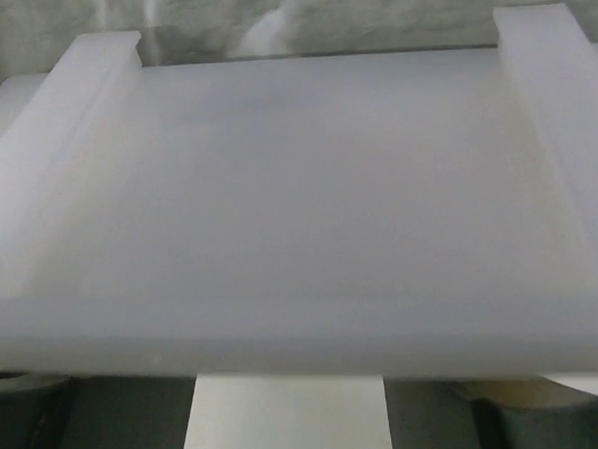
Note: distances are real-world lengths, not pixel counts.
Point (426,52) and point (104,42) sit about 7.6 centimeters from each other.
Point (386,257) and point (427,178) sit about 1.9 centimeters from each other.
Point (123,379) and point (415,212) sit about 5.4 centimeters from each other.
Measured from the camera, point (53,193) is 8.8 centimeters away.
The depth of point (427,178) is 8.6 centimeters.
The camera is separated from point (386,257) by 7.6 centimeters.
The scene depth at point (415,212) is 8.1 centimeters.
